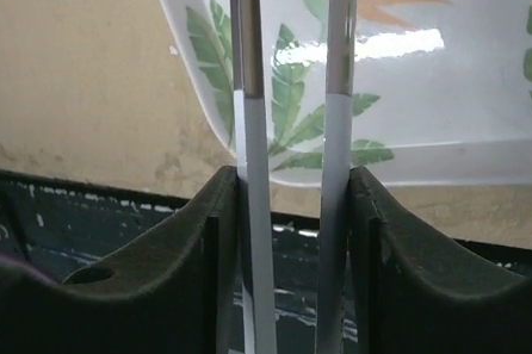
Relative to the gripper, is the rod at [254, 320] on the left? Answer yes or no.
yes
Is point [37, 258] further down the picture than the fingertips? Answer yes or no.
yes
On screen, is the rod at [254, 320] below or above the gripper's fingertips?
below
